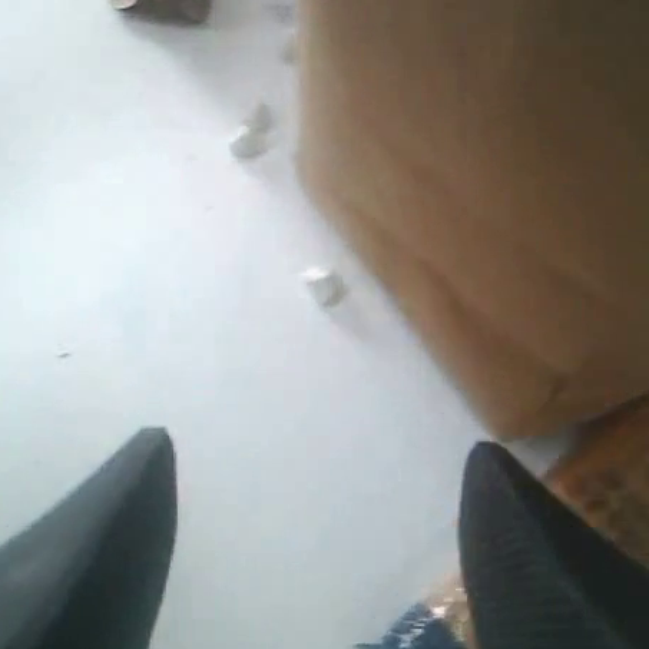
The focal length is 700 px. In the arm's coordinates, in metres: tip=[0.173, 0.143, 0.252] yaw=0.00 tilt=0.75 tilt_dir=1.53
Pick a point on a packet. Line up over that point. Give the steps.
Packet: pixel (645, 474)
Spot straight below the gripper: (296, 568)
Gap right in the picture: about 0.172 m
Gap up in the picture: about 0.046 m
Picture right, in the arm's axes = (cos(yaw), sin(yaw)) = (cos(0.00), sin(0.00)) = (1.000, 0.000)
Picture up, in the arm's axes = (-sin(yaw), cos(yaw)) = (0.000, 1.000)
Move = gap right * picture right + gap up * picture up = 0.172 * (1.000, 0.000) + 0.046 * (0.000, 1.000) = (0.172, 0.046) m
Target = tip + move = (0.173, 0.143) + (0.172, 0.046) = (0.345, 0.189) m
Distance to move = sqrt(0.172^2 + 0.046^2) = 0.178 m
Lined up before moving (within 0.02 m)? 0.178 >= 0.02, so no
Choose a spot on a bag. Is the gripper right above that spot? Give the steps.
Bag: pixel (559, 188)
Spot straight below the gripper: (296, 568)
Gap right in the picture: about 0.079 m
Gap up in the picture: about 0.110 m
Picture right, in the arm's axes = (cos(yaw), sin(yaw)) = (cos(0.00), sin(0.00)) = (1.000, 0.000)
Picture up, in the arm's axes = (-sin(yaw), cos(yaw)) = (0.000, 1.000)
Move = gap right * picture right + gap up * picture up = 0.079 * (1.000, 0.000) + 0.110 * (0.000, 1.000) = (0.079, 0.110) m
Target = tip + move = (0.173, 0.143) + (0.079, 0.110) = (0.252, 0.253) m
Distance to move = sqrt(0.079^2 + 0.110^2) = 0.135 m
Lined up (within 0.02 m)? 0.135 >= 0.02, so no
